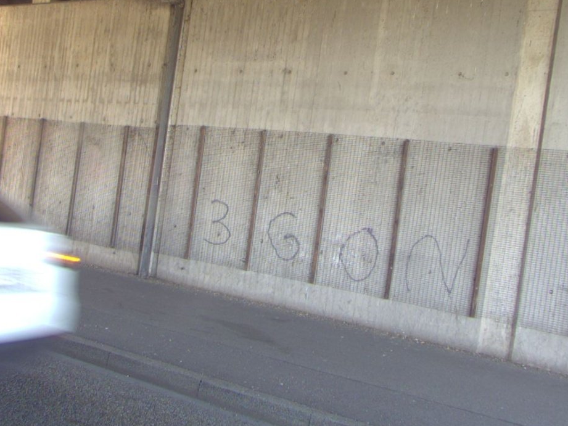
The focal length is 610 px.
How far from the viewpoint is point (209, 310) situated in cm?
783

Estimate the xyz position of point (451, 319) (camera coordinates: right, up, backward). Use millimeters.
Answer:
(2043, -1263, -7695)

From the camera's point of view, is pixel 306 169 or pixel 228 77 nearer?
pixel 306 169

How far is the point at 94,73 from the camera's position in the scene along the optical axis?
34.4ft

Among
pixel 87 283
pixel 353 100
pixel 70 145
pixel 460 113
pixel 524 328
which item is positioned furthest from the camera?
pixel 70 145

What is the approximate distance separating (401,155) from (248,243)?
2493 mm

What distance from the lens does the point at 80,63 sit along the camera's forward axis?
1069 cm

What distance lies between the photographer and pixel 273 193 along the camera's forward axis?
8838 mm

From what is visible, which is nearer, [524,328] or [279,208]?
[524,328]

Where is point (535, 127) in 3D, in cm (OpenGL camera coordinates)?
(294, 97, -748)

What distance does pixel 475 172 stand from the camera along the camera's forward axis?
7695mm

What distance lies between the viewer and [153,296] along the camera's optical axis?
26.9 feet

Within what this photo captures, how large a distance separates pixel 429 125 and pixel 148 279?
4.81m

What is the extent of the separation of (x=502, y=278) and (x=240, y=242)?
358 centimetres

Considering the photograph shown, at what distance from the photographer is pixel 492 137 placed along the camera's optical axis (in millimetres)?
7620

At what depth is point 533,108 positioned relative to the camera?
751 cm

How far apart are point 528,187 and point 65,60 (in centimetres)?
803

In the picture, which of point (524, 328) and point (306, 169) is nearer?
point (524, 328)

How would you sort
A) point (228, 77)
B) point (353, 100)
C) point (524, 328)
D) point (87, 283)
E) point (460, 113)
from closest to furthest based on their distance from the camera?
point (87, 283), point (524, 328), point (460, 113), point (353, 100), point (228, 77)

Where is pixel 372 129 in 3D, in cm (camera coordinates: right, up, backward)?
(116, 107, -829)

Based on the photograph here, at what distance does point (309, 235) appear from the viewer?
857cm

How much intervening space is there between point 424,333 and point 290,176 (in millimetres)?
2746

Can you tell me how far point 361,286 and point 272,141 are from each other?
7.81ft
